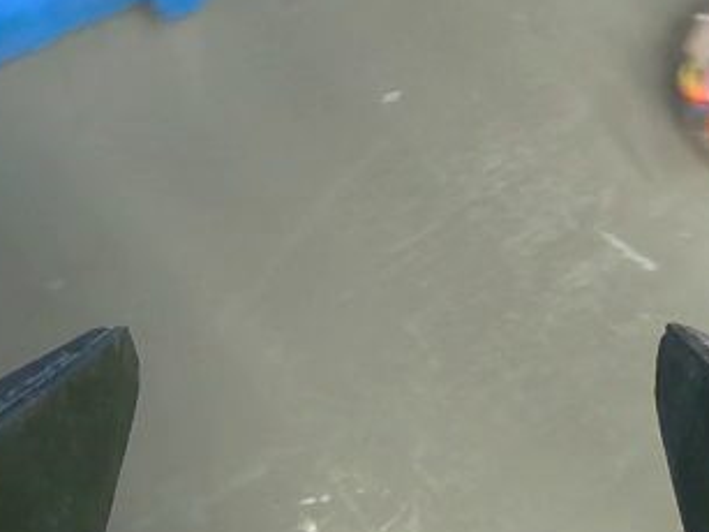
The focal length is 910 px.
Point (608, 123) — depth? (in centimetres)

36.7 cm.

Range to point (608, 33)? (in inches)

14.6 in.

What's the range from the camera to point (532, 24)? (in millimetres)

365 mm.

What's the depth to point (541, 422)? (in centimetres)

35.1 cm.

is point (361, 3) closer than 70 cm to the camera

Yes.

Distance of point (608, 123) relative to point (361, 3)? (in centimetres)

11.2 cm.

